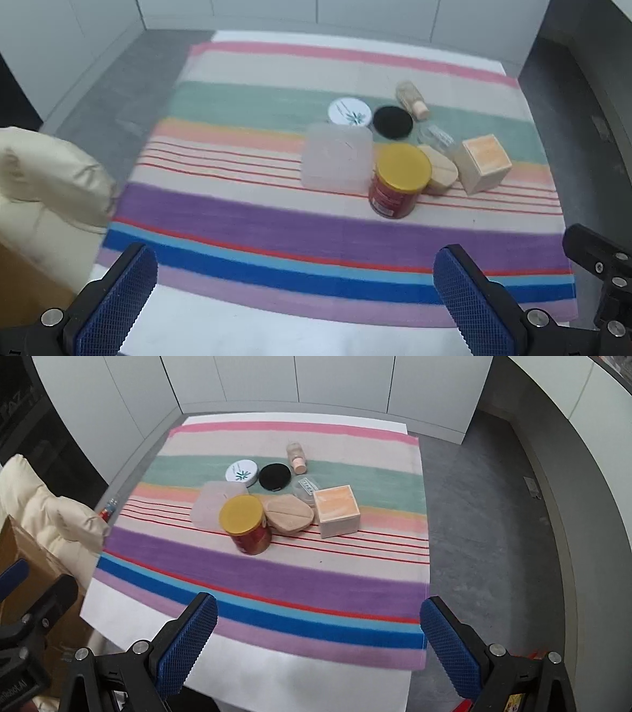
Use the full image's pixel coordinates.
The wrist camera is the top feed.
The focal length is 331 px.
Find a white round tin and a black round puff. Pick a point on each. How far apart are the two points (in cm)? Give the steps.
White round tin: at (349, 112), depth ≈ 41.8 cm
Black round puff: at (393, 122), depth ≈ 41.8 cm
Gap across the image ≈ 6.1 cm
Depth gap = 41.8 - 41.8 = 0.0 cm
Total distance = √(gap across the image² + depth gap²) = √(6.1² + 0.0²) = 6.1 cm
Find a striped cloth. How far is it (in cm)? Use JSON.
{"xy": [243, 230], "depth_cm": 33.8}
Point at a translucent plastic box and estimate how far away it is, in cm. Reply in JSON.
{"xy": [337, 157], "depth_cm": 36.4}
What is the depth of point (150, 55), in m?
1.346
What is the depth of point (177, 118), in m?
0.441
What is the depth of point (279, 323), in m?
0.277
